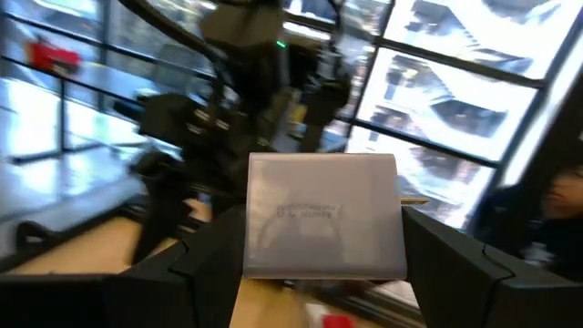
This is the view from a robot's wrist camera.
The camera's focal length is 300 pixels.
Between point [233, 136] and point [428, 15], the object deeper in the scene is point [428, 15].
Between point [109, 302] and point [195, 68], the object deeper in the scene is point [195, 68].
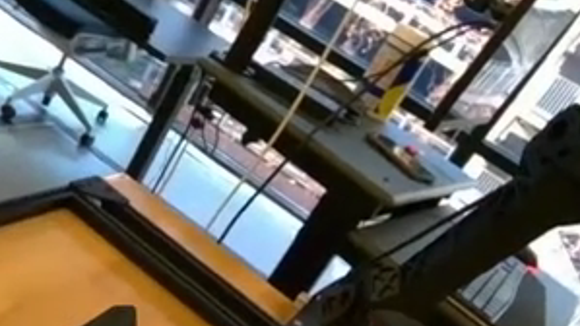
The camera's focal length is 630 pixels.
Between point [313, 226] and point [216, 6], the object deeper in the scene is point [216, 6].
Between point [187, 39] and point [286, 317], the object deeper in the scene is point [187, 39].
